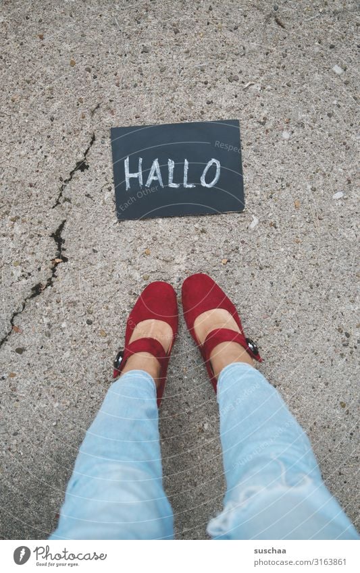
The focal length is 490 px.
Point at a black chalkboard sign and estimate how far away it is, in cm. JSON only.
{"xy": [177, 169], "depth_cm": 82.8}
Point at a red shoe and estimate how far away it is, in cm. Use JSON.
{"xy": [146, 310], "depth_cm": 80.6}
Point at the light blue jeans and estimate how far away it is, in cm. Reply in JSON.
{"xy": [249, 471], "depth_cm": 66.2}
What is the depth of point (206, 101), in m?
0.831
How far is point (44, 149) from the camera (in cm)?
82.2
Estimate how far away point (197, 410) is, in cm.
81.1
